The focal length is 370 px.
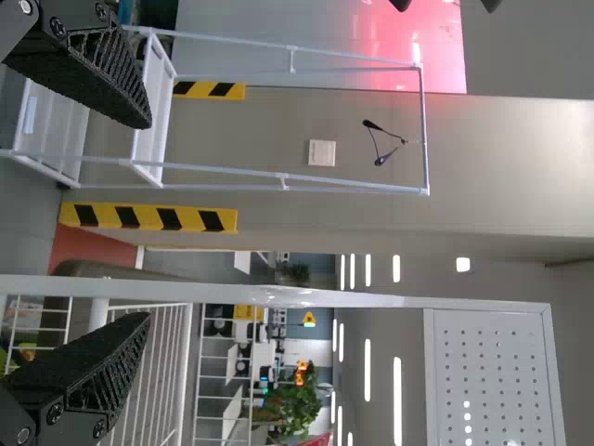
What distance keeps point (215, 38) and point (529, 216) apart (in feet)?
4.98

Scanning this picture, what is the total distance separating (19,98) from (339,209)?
1.32 m

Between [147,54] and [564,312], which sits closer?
[147,54]

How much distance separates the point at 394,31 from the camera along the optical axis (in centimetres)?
184.7

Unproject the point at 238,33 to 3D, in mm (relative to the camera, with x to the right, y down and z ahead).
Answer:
(-291, -940, 1837)

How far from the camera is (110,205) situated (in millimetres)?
1620

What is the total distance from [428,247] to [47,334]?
1.77m

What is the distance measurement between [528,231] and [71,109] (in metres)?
2.04

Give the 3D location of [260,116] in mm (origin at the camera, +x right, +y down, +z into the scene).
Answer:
(-170, -484, 1717)

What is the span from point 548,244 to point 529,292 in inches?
37.90

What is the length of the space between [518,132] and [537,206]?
1.184 feet

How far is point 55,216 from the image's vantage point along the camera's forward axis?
1.59 meters

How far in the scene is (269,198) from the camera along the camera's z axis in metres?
1.62

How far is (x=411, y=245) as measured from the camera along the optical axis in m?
1.91

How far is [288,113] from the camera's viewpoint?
1719 millimetres

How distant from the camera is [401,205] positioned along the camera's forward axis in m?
1.61

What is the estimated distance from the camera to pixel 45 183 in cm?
151.7

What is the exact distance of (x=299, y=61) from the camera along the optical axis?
5.852ft

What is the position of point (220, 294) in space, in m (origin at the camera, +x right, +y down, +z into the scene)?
(-0.059, 0.058, 0.282)
